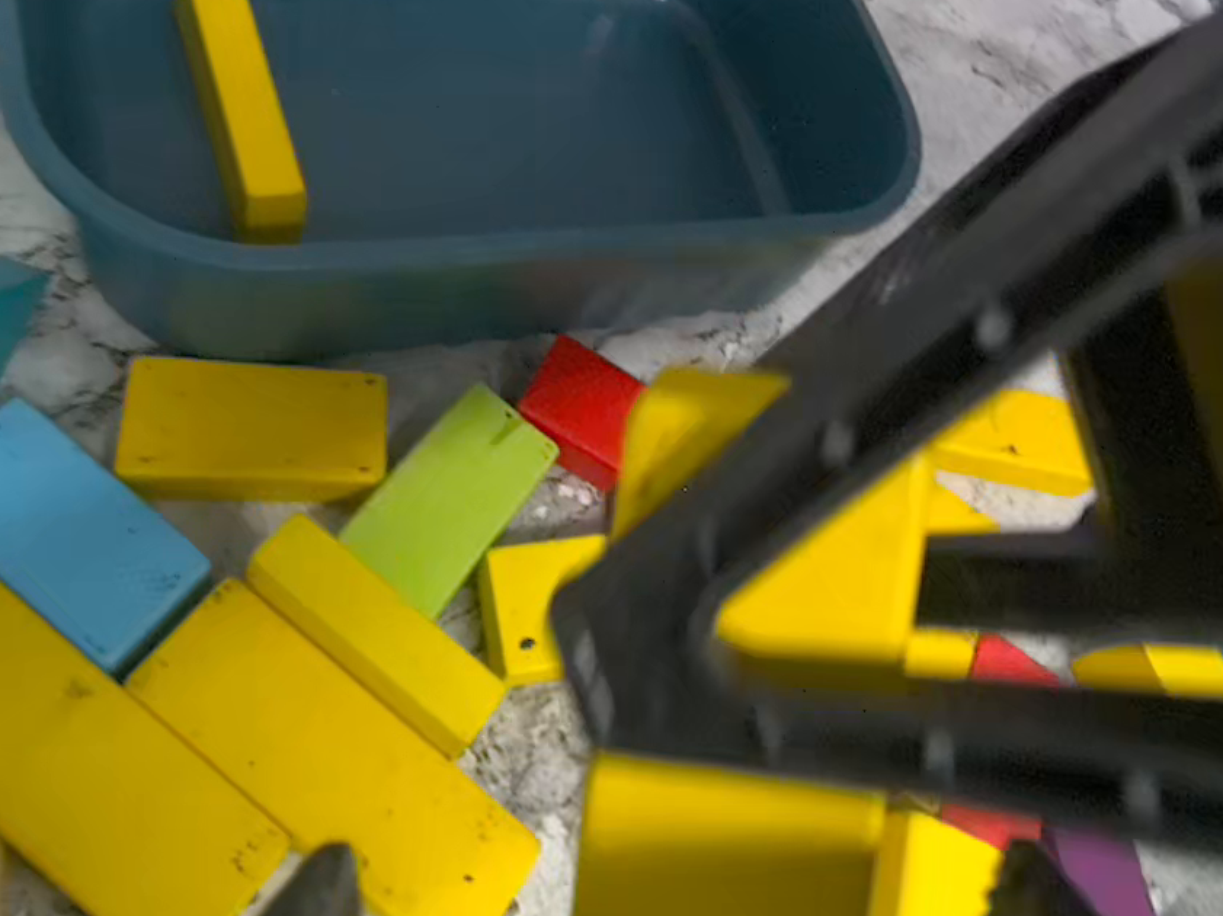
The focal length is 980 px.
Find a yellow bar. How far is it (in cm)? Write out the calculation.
Position in the image: (332, 596)
Edges: (264, 542), (482, 724)
Size in pixels = √((482 − 264)² + (724 − 542)²) = 284 px
Physical size ≈ 5.9 cm
Depth = focal length × physical size ÷ size in pixels = 980 × 5.9 ÷ 284 = 20.4 cm
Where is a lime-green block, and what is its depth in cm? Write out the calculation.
Position in the image: (448, 500)
Edges: (403, 458), (498, 537)
Size in pixels = √((498 − 403)² + (537 − 458)²) = 124 px
Physical size ≈ 3.0 cm
Depth = focal length × physical size ÷ size in pixels = 980 × 3.0 ÷ 124 = 23.7 cm
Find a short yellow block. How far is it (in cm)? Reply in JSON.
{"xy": [236, 682], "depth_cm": 20.4}
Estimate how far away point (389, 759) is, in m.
0.208
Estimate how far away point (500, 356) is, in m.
0.280
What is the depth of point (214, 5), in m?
0.260
